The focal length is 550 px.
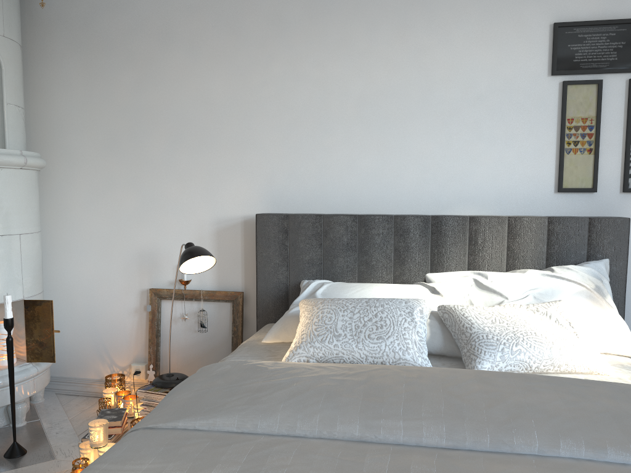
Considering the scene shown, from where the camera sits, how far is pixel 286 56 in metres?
2.73

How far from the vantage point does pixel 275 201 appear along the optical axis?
111 inches

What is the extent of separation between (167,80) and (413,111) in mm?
1287

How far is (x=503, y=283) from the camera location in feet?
7.69

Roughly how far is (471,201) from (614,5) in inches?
41.2

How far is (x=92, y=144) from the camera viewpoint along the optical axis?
9.79 ft

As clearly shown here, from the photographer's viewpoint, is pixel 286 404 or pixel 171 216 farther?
pixel 171 216

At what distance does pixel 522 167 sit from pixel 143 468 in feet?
6.89

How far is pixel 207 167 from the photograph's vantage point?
2.86 m

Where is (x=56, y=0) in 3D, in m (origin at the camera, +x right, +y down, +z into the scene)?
(-1.40, -1.32, 2.94)

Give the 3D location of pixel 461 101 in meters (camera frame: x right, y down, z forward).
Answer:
(0.69, -0.69, 2.59)

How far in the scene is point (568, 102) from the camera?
249 cm

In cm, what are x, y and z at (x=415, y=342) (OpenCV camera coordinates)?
(35, 33, 190)

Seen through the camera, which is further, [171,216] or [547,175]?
[171,216]

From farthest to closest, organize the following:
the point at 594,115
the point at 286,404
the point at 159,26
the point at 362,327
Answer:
the point at 159,26 > the point at 594,115 > the point at 362,327 > the point at 286,404

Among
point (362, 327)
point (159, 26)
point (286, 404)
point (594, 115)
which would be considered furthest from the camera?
point (159, 26)

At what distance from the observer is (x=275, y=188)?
2.80 meters

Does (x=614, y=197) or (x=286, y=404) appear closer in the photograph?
(x=286, y=404)

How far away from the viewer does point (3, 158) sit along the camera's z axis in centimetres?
248

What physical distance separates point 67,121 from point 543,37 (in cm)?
247

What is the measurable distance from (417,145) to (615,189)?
3.01ft

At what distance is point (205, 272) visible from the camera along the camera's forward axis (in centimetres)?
292

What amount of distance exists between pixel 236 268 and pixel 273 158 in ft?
1.99
